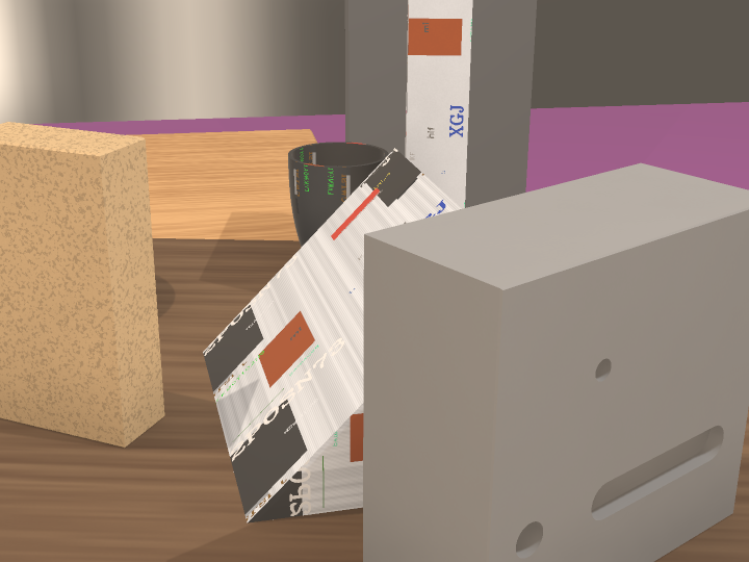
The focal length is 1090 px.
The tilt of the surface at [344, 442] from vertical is 0°.
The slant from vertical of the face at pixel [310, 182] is 1°.
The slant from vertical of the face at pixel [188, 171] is 90°.
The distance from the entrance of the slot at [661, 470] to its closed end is 0.5 centimeters.
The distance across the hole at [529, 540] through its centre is 1.1 centimeters.
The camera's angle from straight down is 69°.
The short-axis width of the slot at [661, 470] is 1.3 centimeters.
